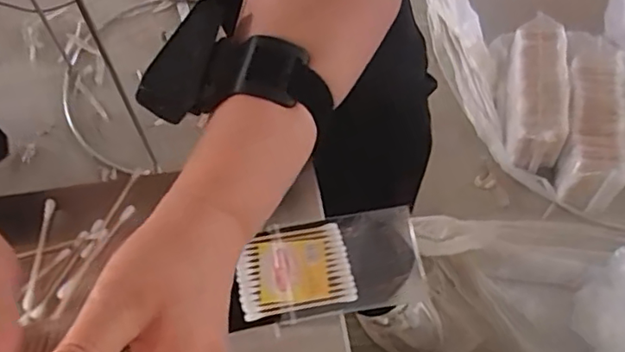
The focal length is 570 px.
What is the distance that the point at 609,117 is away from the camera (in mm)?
826

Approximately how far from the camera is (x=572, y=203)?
0.86 metres

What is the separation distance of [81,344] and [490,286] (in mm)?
687

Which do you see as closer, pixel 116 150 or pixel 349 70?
pixel 349 70

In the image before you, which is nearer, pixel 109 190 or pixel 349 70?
pixel 349 70

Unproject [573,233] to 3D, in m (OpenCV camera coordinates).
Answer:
(0.388, 0.086, 0.842)

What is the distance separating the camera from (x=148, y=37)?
1.00 meters

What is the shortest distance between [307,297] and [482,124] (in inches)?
25.20

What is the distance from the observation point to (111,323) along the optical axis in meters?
0.23

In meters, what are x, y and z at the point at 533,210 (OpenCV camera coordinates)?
(0.344, 0.053, 0.880)

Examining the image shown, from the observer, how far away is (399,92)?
0.43 meters

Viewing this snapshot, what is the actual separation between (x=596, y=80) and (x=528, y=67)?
0.10 m

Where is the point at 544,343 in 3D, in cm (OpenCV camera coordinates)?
(32.2, 23.2, 78.6)

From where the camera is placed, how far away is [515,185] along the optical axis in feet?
2.91

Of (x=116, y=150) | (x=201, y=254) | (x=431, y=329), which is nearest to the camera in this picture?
(x=201, y=254)

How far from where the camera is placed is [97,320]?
0.23m

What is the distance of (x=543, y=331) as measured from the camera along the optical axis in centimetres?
79.3

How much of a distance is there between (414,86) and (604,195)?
531mm

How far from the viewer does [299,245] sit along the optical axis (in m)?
0.38

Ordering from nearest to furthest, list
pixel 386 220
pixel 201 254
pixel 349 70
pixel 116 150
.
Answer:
pixel 201 254 < pixel 349 70 < pixel 386 220 < pixel 116 150

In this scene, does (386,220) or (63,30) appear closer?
(386,220)

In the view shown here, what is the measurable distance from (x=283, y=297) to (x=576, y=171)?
0.58 meters

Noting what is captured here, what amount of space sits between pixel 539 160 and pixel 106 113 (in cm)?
68.5
